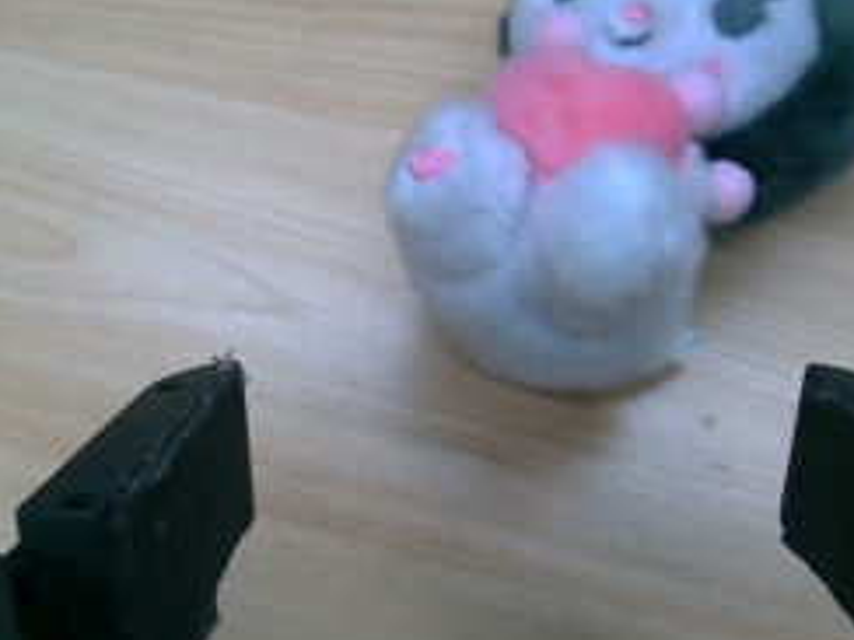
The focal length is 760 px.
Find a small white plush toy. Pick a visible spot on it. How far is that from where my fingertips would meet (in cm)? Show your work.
Where the fingertips would meet: pixel (513, 425), depth ≈ 11.2 cm
Small white plush toy: pixel (561, 194), depth ≈ 10.7 cm
Ahead = object depth − fingertip depth = 10.7 − 11.2 = -0.5 cm
Right of the fingertips ≈ 0.6 cm
Down from the fingertips ≈ -3.3 cm
Total distance = √(ahead² + right² + down²) = √((-0.5)² + 0.6² + (-3.3)²) = 3.4 cm
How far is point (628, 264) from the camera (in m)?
0.103
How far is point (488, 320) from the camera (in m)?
0.124
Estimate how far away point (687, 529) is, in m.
0.137
